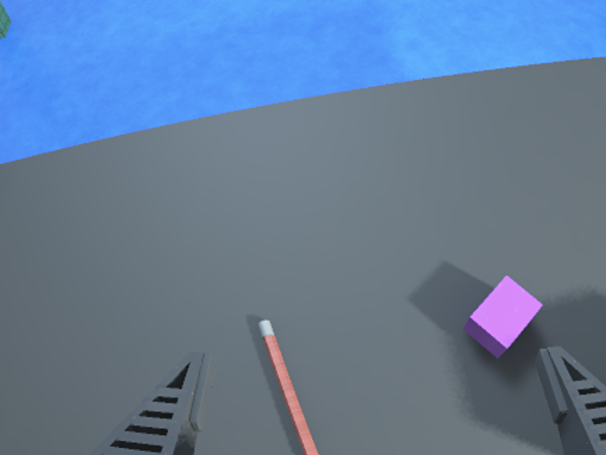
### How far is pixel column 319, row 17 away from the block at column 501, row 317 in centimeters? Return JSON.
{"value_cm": 154.3}

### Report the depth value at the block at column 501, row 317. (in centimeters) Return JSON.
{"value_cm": 31.6}

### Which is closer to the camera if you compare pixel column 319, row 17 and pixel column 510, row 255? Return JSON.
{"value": "pixel column 510, row 255"}

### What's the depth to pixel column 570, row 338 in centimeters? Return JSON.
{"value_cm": 32.8}

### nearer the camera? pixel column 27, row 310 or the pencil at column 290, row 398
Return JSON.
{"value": "pencil at column 290, row 398"}

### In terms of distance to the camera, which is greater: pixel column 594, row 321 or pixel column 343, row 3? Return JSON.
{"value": "pixel column 343, row 3"}

